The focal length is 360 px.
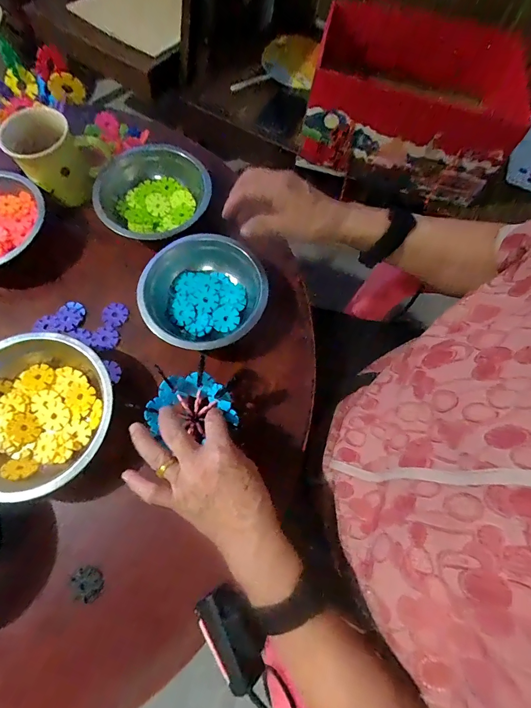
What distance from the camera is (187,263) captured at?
0.442 metres

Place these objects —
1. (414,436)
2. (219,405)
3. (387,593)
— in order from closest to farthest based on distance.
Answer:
(387,593) < (414,436) < (219,405)

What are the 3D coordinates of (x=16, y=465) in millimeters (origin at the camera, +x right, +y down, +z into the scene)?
(-257, 115, 369)

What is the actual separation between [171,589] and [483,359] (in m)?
0.344

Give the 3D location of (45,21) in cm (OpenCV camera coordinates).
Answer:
(-57.6, -87.0, 93.7)

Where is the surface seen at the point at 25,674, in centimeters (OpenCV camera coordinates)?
(-21.5, 28.7, 32.1)

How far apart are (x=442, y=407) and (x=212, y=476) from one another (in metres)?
0.187

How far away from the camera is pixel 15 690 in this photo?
0.316 metres

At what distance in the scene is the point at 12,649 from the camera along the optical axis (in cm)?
32.7

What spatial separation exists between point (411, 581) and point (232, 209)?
14.02 inches

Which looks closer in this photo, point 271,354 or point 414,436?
point 414,436

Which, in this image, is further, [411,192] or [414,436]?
[411,192]

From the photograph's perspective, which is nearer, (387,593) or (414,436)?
(387,593)

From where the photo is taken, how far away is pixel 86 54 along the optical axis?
0.899m

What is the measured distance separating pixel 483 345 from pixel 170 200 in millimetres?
416

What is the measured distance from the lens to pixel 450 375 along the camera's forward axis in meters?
0.253

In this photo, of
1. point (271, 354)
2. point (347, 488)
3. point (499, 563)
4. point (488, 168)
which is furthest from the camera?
point (488, 168)

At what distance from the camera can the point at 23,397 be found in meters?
0.391

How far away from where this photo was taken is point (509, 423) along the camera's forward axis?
20.2 centimetres

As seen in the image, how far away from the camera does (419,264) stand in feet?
1.253

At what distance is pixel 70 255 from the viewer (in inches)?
18.46

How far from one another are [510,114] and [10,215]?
88.3cm

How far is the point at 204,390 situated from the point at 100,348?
14.6 cm
